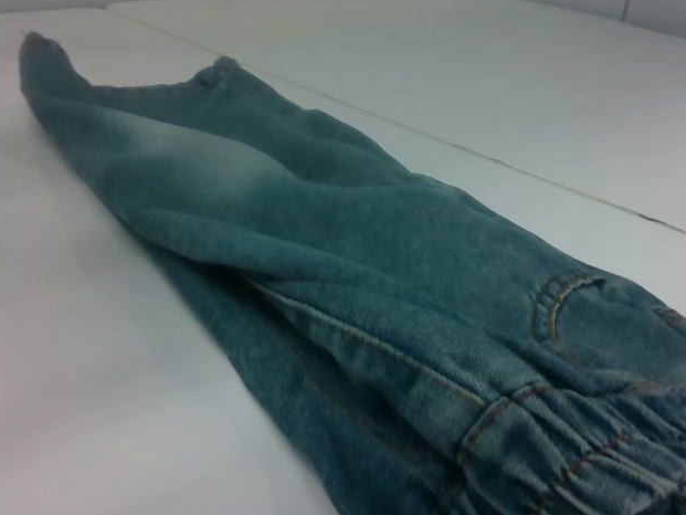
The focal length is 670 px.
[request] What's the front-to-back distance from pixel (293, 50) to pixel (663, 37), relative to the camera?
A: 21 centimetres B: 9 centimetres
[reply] A
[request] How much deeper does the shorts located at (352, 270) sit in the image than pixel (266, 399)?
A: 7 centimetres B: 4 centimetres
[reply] B
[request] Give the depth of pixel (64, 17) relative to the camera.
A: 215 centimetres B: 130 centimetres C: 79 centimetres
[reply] C
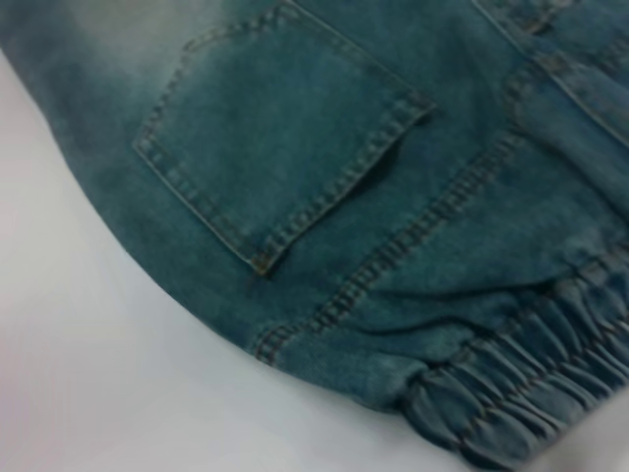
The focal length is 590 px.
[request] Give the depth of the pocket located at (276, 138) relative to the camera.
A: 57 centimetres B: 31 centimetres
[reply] B
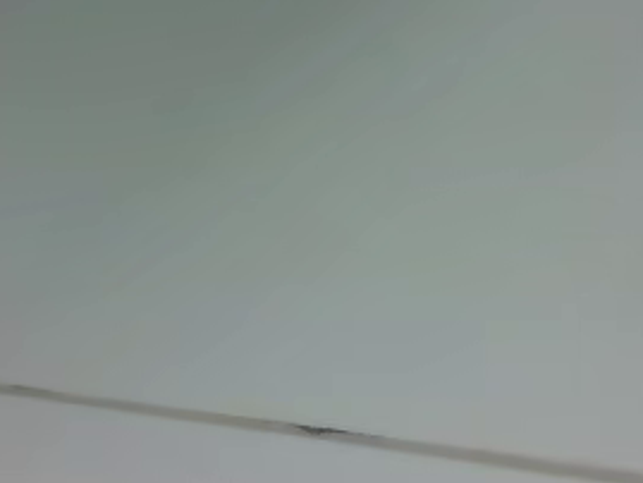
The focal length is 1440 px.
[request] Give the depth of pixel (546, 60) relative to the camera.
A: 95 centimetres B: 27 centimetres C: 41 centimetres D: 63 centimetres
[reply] D
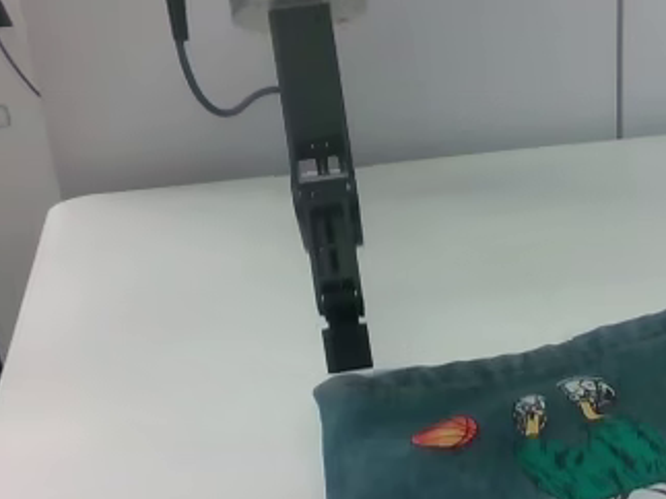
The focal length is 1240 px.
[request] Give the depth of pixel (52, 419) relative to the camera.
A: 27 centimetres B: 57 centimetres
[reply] B
